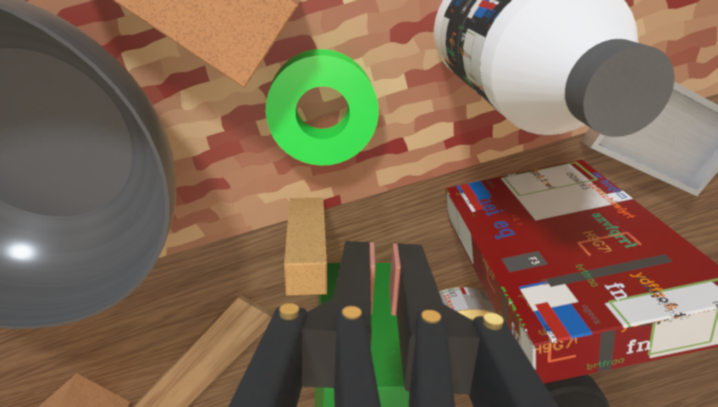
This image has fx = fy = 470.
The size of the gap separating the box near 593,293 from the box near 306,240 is 0.085 m.
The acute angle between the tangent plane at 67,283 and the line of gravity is 24 deg.
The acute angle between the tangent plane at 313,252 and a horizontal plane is 90 deg.
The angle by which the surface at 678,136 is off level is 0 deg.
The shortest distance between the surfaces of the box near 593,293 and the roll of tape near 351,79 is 0.071 m.
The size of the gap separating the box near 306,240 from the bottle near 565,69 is 0.117 m.
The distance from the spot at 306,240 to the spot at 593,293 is 0.151 m.
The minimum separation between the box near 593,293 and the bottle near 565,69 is 0.071 m.
